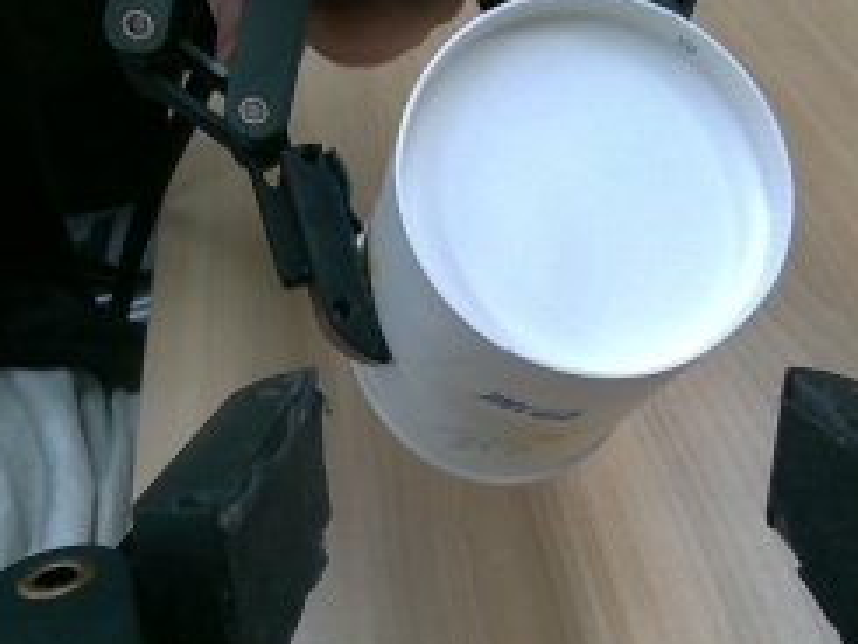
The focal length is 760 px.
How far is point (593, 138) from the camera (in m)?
0.119
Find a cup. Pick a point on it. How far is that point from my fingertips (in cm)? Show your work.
Where the fingertips would meet: pixel (549, 425), depth ≈ 11.2 cm
Cup: pixel (586, 215), depth ≈ 11.8 cm
Forward = object depth - fingertip depth = 11.8 - 11.2 = 0.6 cm
Right of the fingertips ≈ 0.6 cm
Down from the fingertips ≈ -3.2 cm
Total distance = √(forward² + right² + down²) = √(0.6² + 0.6² + (-3.2)²) = 3.3 cm
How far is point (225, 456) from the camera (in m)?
0.075
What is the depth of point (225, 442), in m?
0.078
